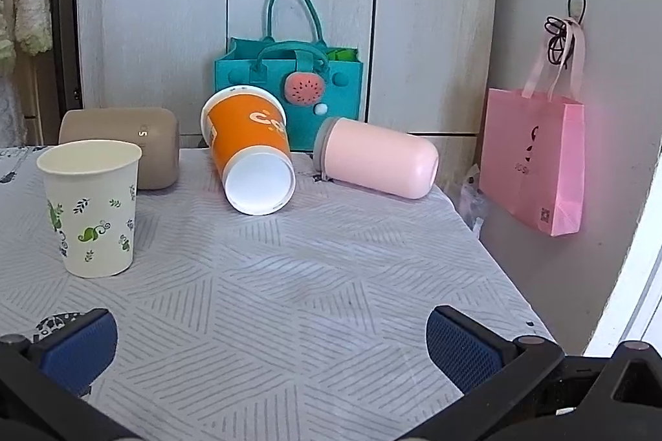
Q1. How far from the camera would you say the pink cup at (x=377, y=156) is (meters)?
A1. 0.434 meters.

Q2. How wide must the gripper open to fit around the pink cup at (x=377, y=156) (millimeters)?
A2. 60 millimeters.

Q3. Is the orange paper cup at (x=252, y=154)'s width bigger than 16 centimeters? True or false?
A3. False.

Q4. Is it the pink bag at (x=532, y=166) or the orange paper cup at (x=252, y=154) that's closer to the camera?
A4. The orange paper cup.

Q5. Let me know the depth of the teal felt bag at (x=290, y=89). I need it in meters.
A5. 0.892 meters.

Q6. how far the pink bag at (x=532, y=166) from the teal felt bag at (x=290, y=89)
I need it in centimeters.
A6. 51.6 centimeters.

